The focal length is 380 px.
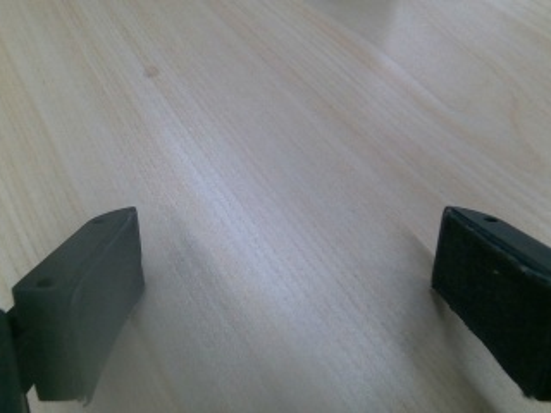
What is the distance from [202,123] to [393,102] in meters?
0.068

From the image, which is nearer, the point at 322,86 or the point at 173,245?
the point at 173,245

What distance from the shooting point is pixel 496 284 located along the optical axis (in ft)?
0.219

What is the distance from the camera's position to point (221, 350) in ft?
0.306

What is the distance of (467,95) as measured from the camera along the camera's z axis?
13.9 centimetres

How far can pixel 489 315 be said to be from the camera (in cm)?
6.9

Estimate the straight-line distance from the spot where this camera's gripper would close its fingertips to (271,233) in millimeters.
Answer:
5

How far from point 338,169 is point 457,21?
9.4 cm

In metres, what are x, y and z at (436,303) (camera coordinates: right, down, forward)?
(0.043, 0.026, 0.102)

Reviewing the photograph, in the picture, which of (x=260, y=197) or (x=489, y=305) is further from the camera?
(x=260, y=197)

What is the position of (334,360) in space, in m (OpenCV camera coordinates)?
(0.015, 0.038, 0.093)

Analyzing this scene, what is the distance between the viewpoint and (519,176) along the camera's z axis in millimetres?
122

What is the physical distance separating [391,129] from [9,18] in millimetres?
167

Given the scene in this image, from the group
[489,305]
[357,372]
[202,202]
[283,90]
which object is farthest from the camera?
[283,90]

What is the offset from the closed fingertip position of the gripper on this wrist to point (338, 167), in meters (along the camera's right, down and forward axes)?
(0.018, -0.019, 0.009)

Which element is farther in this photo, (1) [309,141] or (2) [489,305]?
(1) [309,141]

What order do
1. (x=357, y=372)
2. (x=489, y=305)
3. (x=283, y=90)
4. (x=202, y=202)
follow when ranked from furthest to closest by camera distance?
(x=283, y=90)
(x=202, y=202)
(x=357, y=372)
(x=489, y=305)

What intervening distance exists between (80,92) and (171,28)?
0.154 feet

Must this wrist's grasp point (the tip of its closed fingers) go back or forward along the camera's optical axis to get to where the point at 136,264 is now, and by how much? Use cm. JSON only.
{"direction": "back", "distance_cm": 2.2}

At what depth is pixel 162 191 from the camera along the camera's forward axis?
4.52 inches

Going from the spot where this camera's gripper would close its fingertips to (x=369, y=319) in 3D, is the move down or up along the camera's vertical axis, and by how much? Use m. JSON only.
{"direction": "down", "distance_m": 0.023}

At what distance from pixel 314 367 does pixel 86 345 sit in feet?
0.176

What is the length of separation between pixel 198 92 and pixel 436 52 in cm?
9.4

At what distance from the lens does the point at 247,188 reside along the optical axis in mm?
117

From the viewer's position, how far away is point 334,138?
0.127 meters

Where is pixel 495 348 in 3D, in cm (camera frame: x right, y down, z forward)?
(3.9, 2.5, 6.8)

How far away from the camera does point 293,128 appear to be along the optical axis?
0.423ft
